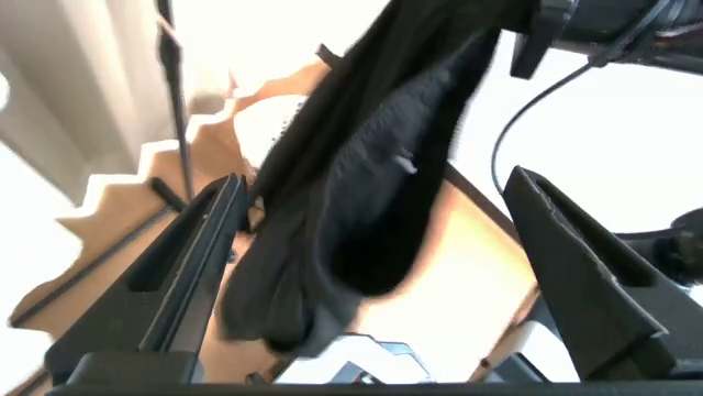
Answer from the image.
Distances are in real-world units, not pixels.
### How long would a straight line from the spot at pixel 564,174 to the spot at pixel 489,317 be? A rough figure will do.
0.6 metres

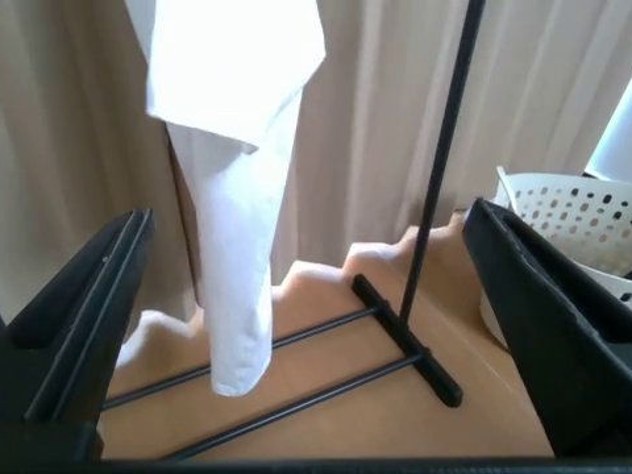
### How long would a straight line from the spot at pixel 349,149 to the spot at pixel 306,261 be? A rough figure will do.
0.4 metres

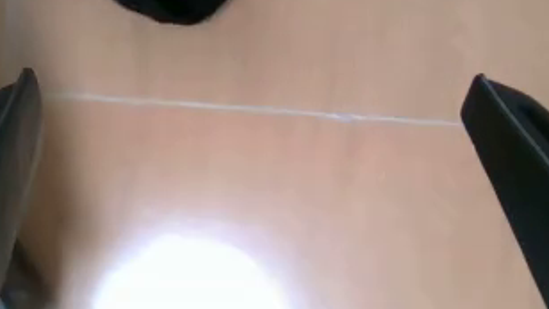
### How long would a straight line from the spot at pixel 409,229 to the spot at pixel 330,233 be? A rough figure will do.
0.1 metres

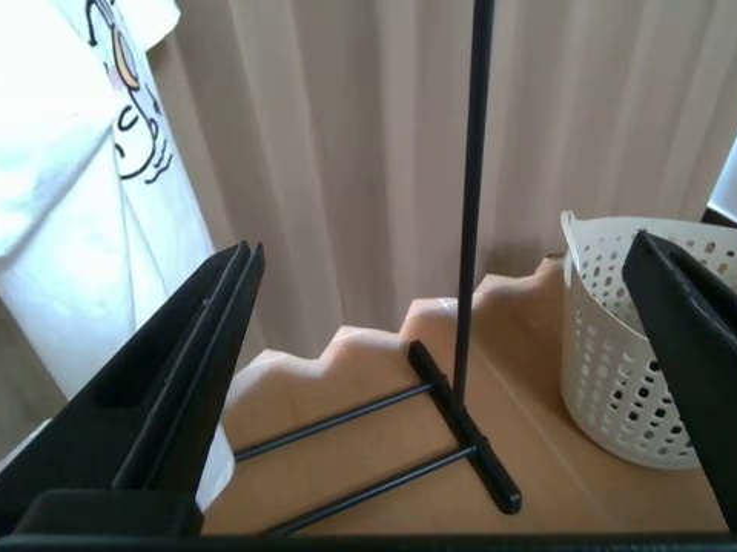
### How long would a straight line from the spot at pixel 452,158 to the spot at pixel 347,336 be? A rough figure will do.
0.5 metres

